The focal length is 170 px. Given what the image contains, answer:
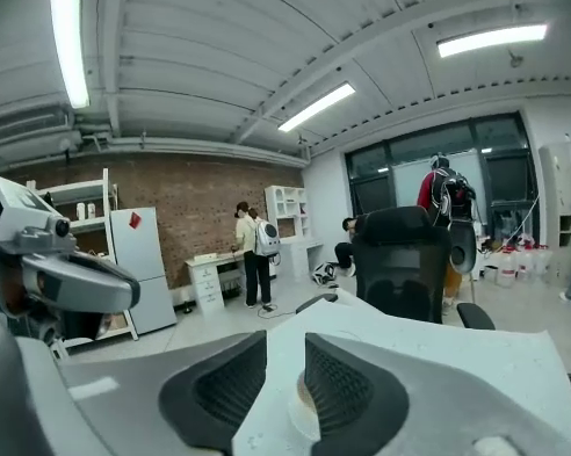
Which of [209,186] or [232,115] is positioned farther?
[209,186]

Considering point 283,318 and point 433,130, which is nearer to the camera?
point 283,318

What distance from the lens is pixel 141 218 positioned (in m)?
1.675

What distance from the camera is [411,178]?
282.2 cm

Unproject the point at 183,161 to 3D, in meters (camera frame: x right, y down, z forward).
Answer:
(-1.646, -1.108, 2.576)

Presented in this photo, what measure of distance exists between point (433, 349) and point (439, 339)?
0.144ft

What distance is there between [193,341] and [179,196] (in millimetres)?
2101

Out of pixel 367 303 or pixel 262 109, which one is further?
pixel 262 109

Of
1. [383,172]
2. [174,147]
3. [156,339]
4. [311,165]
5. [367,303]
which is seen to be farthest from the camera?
[311,165]

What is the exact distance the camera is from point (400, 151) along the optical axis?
114.91 inches

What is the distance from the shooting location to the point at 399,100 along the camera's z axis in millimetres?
2186

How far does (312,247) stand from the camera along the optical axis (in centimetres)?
388.5

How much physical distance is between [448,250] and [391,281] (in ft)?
1.014

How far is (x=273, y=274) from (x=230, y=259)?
119.9 cm

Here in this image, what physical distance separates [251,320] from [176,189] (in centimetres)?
223.9

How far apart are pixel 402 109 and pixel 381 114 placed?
0.374m

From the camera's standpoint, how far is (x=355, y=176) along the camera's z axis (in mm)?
3677

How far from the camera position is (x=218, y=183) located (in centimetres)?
295.6

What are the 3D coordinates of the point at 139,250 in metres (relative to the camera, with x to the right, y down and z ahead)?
(-1.655, 0.214, 1.639)

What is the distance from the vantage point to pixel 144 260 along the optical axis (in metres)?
1.663

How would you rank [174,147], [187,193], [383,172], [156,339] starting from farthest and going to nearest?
[383,172] → [187,193] → [174,147] → [156,339]

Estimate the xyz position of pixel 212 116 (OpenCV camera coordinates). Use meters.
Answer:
(-1.074, -1.690, 2.324)

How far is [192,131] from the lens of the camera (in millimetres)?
2545
